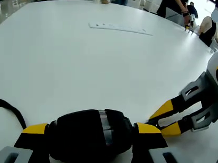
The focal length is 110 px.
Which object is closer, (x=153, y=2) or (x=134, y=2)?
(x=134, y=2)

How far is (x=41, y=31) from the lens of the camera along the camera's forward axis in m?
0.30

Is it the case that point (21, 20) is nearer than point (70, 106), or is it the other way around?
point (70, 106)

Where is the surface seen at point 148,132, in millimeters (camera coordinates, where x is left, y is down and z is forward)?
(-37, 47, 91)

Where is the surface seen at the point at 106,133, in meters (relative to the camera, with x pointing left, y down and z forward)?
(0.001, 0.040, 0.079)

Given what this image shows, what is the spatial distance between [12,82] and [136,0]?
391.4cm

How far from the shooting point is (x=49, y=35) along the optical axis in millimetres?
292

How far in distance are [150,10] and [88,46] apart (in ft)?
18.37

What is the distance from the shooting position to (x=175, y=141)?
170 millimetres

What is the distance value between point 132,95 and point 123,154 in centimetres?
11.5

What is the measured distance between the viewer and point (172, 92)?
252mm

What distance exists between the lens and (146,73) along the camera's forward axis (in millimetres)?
273

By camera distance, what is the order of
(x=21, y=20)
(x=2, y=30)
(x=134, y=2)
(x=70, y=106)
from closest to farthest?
(x=70, y=106) → (x=2, y=30) → (x=21, y=20) → (x=134, y=2)

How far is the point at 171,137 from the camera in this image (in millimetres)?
174

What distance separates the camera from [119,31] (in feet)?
1.32

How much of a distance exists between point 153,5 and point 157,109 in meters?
5.72

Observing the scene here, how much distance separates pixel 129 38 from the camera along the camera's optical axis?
0.38 m
